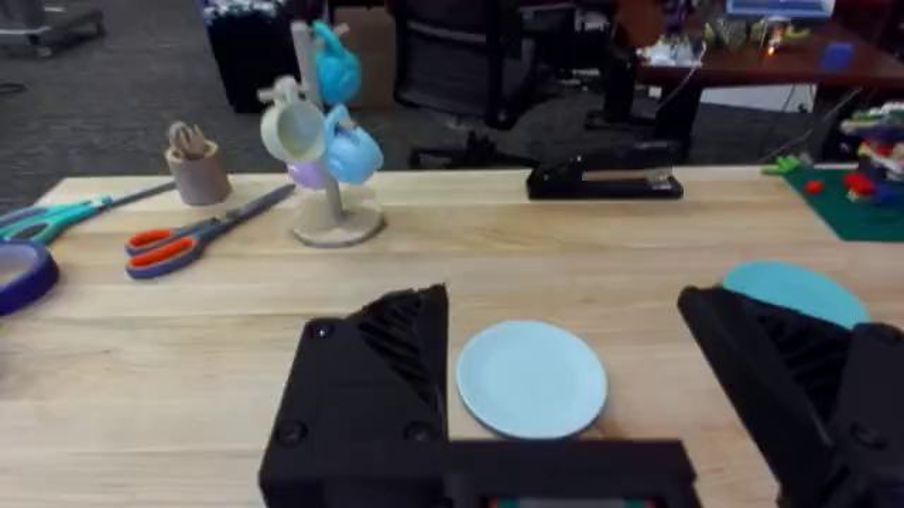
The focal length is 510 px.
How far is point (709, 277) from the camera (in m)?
0.499
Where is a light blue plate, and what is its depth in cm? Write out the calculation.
Pixel: (530, 380)
Opposite edges: (456, 380), (606, 380)
Apparent size = 606 - 456 = 150 px
Actual size: about 11.4 cm
Depth = focal length * actual size / apparent size = 510 * 11.4 / 150 = 38.8 cm
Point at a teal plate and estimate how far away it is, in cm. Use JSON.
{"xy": [794, 294], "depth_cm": 47.3}
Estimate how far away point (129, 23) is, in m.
5.225
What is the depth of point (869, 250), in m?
0.531
